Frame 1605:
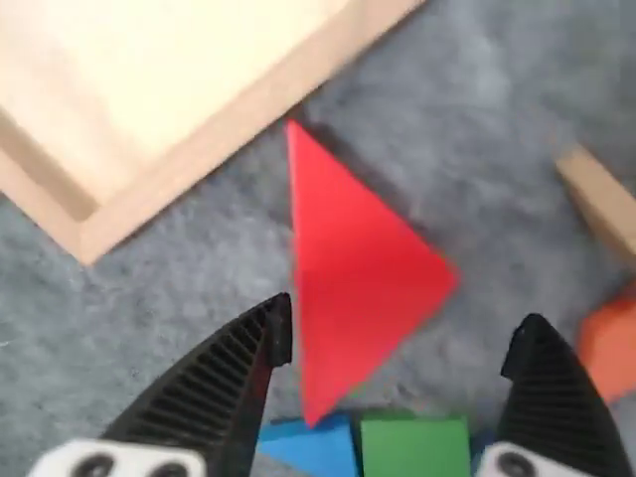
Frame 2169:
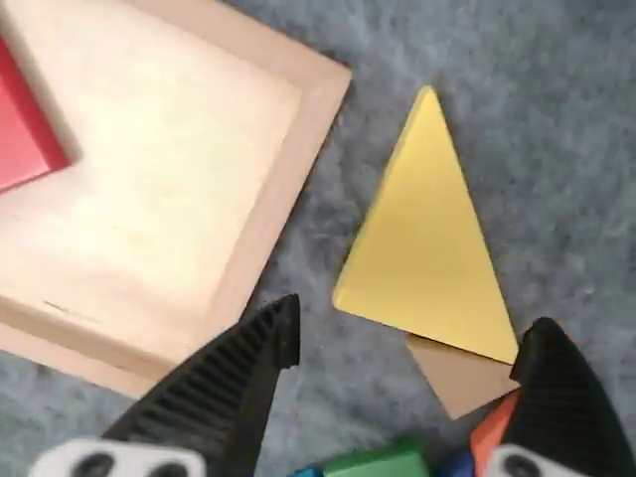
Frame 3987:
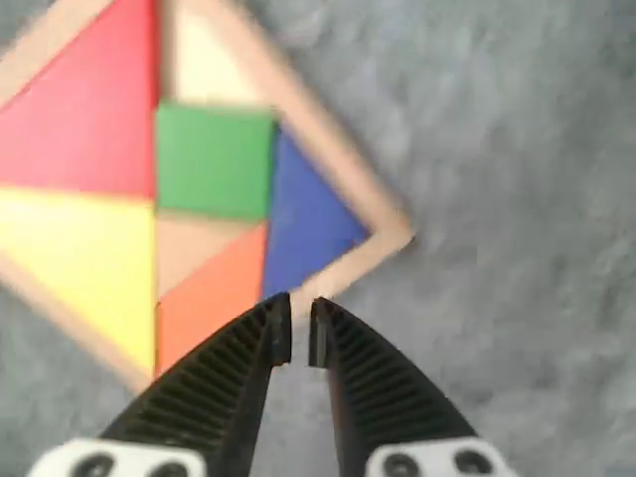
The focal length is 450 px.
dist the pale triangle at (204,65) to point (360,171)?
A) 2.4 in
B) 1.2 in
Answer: A
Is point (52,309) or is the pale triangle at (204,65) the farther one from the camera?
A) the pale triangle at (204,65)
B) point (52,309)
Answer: B
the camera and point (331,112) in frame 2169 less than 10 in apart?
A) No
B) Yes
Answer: B
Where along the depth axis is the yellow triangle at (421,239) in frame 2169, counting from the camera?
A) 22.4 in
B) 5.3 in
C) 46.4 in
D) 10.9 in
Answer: B
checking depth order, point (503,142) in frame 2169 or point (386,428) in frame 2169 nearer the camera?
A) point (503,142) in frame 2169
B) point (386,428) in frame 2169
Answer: A
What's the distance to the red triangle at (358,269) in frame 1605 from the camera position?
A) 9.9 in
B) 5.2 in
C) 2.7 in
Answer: B
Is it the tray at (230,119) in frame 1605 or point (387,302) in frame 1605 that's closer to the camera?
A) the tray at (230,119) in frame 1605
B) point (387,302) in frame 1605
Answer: A
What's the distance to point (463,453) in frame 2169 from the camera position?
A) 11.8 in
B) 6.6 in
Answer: B
